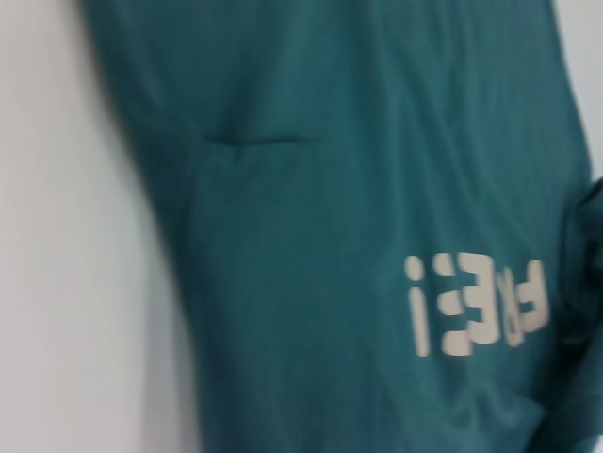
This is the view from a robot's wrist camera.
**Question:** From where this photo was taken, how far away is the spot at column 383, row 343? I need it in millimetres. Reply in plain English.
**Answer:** Looking through the camera, the spot at column 383, row 343 is about 266 millimetres away.

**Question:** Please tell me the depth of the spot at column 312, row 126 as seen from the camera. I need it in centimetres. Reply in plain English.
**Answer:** In this image, the depth of the spot at column 312, row 126 is roughly 24.7 centimetres.

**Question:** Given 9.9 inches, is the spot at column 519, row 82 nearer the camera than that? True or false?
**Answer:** False.

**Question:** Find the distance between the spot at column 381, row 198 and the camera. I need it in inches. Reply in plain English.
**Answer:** Measured from the camera, the spot at column 381, row 198 is 11.3 inches away.

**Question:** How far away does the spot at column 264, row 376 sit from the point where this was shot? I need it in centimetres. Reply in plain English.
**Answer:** Measured from the camera, the spot at column 264, row 376 is 20.6 centimetres away.

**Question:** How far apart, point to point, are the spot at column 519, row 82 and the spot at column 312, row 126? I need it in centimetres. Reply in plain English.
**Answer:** The actual distance between the spot at column 519, row 82 and the spot at column 312, row 126 is close to 30.1 centimetres.

